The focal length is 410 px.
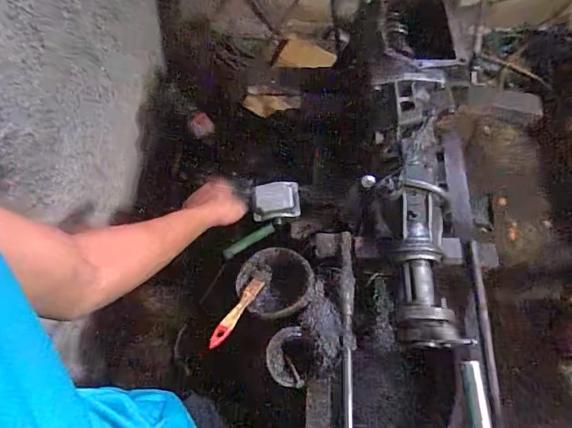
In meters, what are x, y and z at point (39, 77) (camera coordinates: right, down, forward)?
(-0.551, -0.306, 0.901)

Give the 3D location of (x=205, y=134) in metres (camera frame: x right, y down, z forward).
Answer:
(-0.296, -0.292, 1.504)

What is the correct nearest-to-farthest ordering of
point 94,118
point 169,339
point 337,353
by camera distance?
point 337,353 < point 169,339 < point 94,118

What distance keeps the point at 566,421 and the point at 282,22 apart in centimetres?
161.8

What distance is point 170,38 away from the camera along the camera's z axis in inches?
56.90

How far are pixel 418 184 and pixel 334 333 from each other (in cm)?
26.1

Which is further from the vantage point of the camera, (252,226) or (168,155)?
(168,155)

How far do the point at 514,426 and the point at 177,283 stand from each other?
4.001 ft

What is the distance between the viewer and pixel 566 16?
156.7 cm

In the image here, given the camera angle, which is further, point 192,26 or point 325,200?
point 192,26

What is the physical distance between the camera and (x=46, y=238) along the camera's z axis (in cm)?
33.4

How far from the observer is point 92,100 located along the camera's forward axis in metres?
1.10

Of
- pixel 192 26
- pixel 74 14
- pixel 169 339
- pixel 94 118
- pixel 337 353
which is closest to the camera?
pixel 337 353

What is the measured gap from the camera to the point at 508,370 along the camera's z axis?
4.547ft

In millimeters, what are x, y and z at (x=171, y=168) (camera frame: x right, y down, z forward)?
(-427, -170, 1525)

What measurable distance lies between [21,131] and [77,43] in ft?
0.98

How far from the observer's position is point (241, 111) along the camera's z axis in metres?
1.50

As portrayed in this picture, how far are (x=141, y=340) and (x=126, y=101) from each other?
0.88m

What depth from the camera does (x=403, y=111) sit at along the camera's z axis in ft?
2.23

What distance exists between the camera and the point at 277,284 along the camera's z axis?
698mm

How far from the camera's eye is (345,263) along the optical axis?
26.16 inches

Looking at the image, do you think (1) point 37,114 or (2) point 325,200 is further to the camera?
(1) point 37,114

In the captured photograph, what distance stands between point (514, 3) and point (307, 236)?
138.9 centimetres
